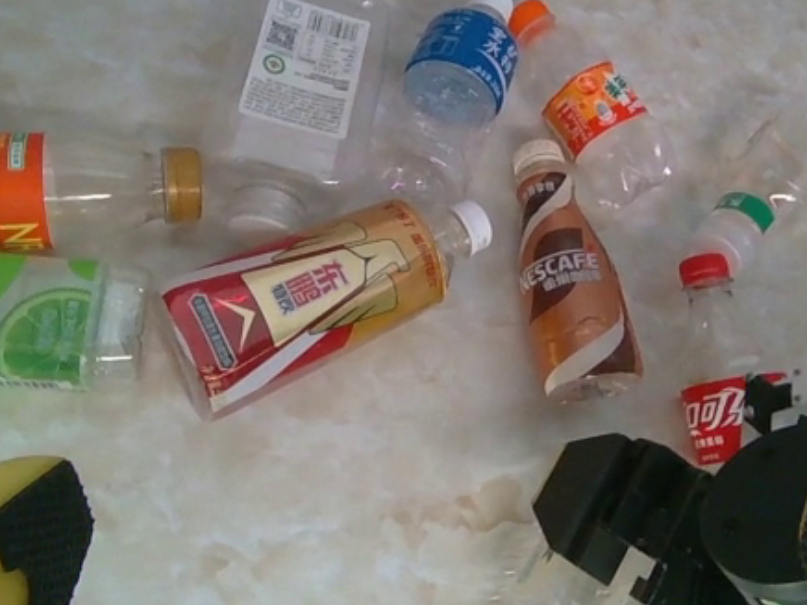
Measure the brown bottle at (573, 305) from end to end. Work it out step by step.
Physical size ≈ 16.4 cm
Opposite edges: (530, 143), (597, 394)
Size in the image = sqrt((597 - 530)^2 + (394 - 143)^2) = 260 px
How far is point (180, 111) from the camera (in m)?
0.435
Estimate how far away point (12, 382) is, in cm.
31.9
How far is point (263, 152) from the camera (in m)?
0.391
